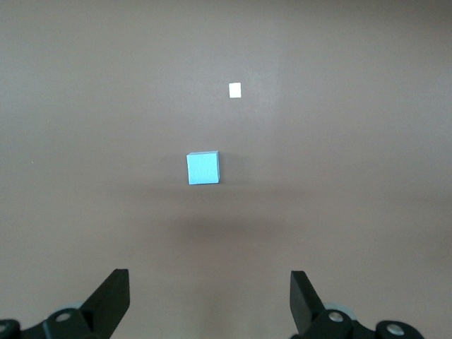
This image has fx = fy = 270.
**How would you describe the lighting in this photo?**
The lighting is soft and diffuse, with only faint shadows on the surface.

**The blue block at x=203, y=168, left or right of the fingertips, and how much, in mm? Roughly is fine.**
Just about 40 mm to the left.

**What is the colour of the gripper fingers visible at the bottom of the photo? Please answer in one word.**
Black

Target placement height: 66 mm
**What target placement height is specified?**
66 mm

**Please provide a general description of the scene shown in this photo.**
The photo shows a plain, greyish-brown surface with a light blue block resting near the centre and a small white square beyond it. Two dark gripper fingers extend into view from the lower left and lower right corners.

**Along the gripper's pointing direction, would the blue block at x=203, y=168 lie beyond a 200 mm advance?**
Yes

